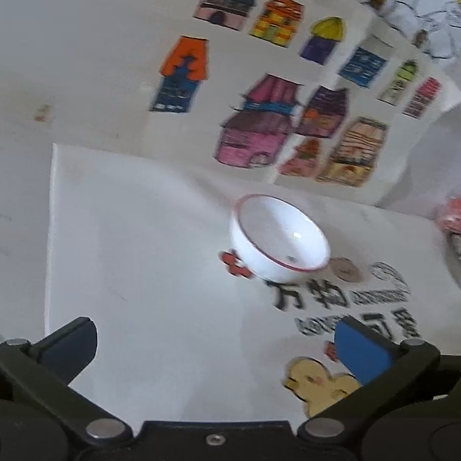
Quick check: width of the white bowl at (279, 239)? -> 84 millimeters.
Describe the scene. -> A black two-fingered gripper is open above a white surface, with a white bowl with a reddish rim sitting ahead of it. The surface has printed characters and a yellow cartoon figure on it. Behind it is a pale sheet decorated with colorful drawings of houses.
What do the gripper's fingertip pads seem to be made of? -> Smooth dark plastic or rubber
